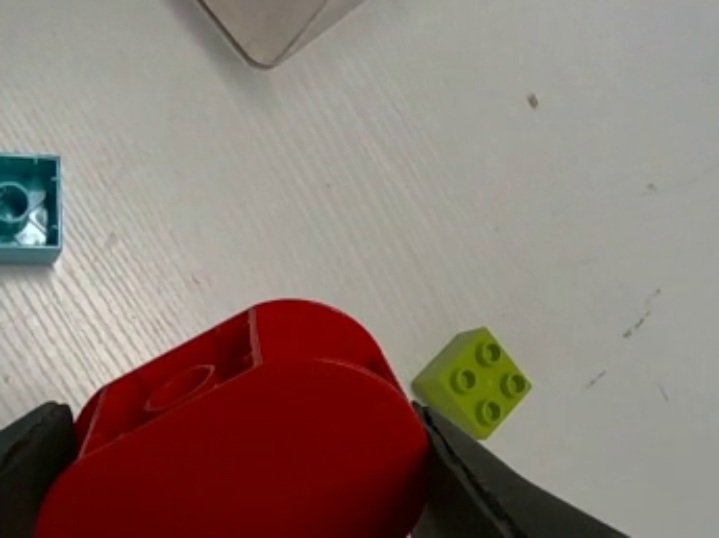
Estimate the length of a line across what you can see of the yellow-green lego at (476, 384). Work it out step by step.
Actual size ≈ 3.4 cm
Edge pixels: (442, 353), (507, 414)
Apparent size = √((507 - 442)² + (414 - 353)²) = 89 px
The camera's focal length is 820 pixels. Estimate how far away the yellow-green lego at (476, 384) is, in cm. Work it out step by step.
Distance = focal length × actual size / apparent size = 820 × 3.4 / 89 = 31.3 cm
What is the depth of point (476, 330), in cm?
32.5
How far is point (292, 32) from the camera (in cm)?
29.4
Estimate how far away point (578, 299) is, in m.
0.361
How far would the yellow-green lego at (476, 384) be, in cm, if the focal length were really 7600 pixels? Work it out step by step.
Distance = focal length × actual size / apparent size = 7600 × 3.4 / 89 = 290.3 cm
